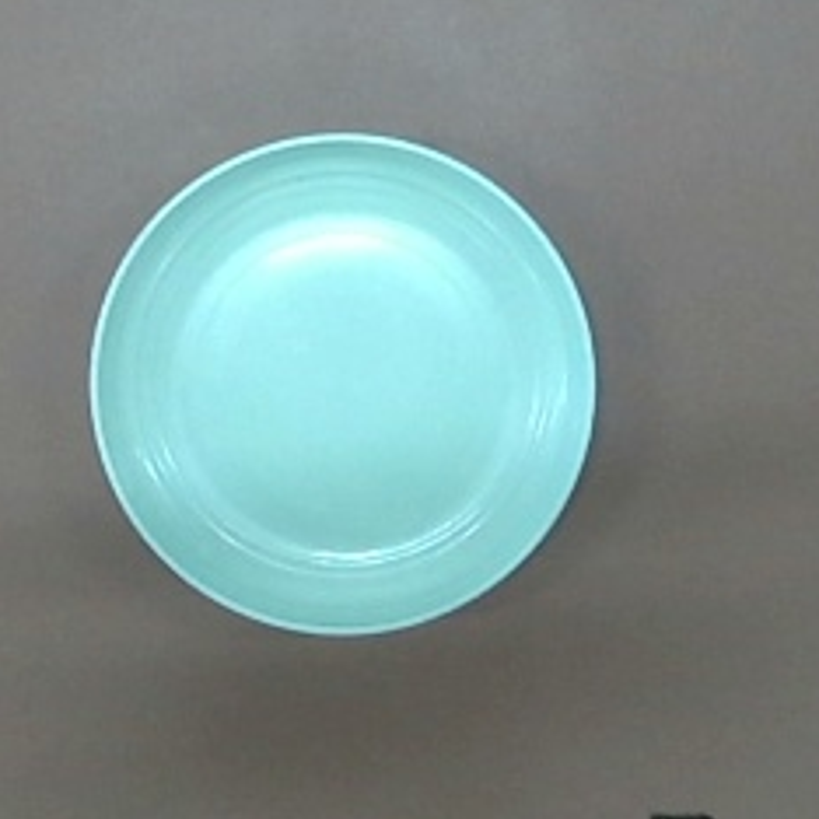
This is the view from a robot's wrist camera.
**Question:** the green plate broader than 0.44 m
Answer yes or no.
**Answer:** no

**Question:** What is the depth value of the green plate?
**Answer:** 0.545 m

